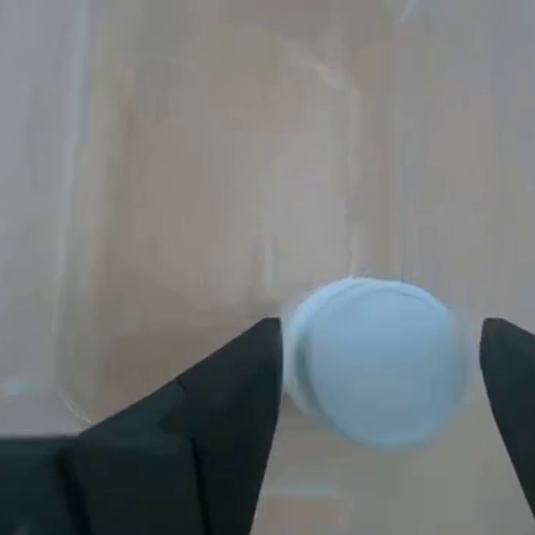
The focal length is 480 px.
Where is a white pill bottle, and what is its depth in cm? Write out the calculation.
Position in the image: (373, 361)
Edges: (375, 280), (375, 446)
Span in the image = 446 - 280 = 166 px
True span ~ 3.5 cm
Depth = focal length * true span / span in the image = 480 * 3.5 / 166 = 10.1 cm
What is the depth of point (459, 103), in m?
0.189
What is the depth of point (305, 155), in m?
0.175
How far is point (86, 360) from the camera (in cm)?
15.3
